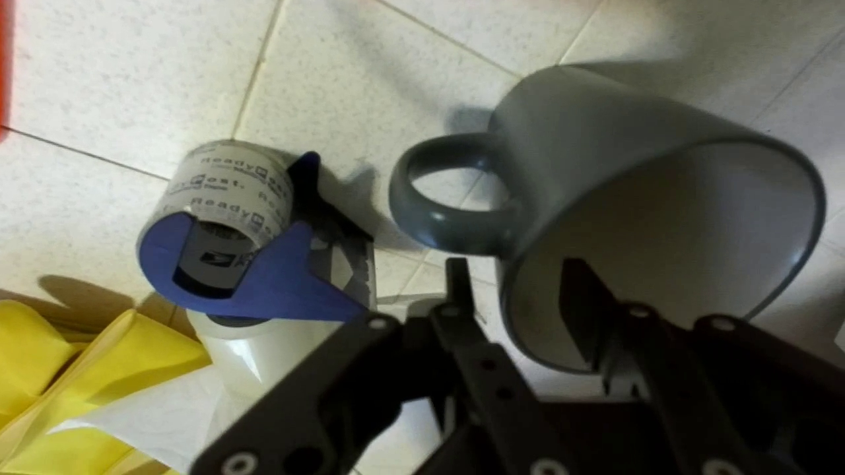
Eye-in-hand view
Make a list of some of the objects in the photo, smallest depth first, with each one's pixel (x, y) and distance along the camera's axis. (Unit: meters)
red object: [6, 31]; 0.167 m
blue tape dispenser: [239, 229]; 0.173 m
gray mug: [688, 213]; 0.180 m
white paper: [171, 421]; 0.224 m
yellow plastic bag: [136, 351]; 0.235 m

